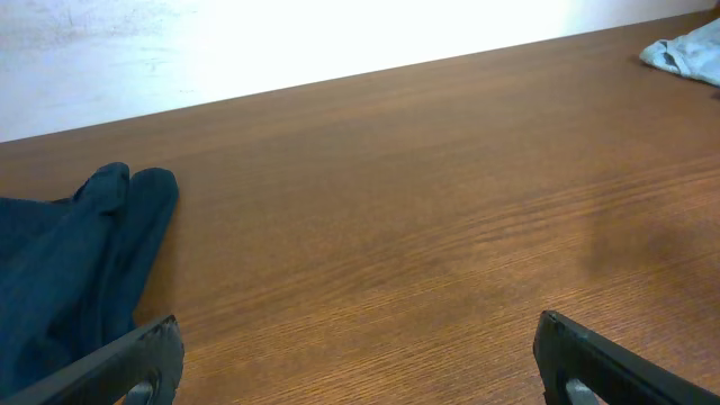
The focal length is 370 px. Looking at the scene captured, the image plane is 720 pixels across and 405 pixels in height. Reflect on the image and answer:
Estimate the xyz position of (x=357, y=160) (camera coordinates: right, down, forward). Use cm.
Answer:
(-0.5, -5.0, 42.3)

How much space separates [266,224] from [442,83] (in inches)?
14.67

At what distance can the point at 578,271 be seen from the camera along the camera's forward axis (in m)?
0.288

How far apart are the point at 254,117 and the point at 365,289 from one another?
33.9 centimetres

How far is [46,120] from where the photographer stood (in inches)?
20.43

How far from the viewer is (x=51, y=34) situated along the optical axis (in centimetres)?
46.2

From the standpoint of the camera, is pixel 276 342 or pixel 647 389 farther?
pixel 276 342

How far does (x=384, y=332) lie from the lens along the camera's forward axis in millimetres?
259

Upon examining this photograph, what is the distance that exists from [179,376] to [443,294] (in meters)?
0.216

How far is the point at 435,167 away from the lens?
0.405 meters

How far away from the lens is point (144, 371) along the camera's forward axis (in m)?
0.079

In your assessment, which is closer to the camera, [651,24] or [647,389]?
[647,389]

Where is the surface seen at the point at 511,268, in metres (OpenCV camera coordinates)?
(0.121, 0.052, 0.295)

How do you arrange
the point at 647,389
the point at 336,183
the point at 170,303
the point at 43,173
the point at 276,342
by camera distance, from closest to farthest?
the point at 647,389
the point at 276,342
the point at 170,303
the point at 336,183
the point at 43,173

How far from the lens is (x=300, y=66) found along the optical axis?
1.924 ft

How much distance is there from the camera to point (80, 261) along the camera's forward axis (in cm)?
24.8

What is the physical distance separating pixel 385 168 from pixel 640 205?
24.9 centimetres

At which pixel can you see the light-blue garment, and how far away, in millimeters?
[686, 51], 576 millimeters
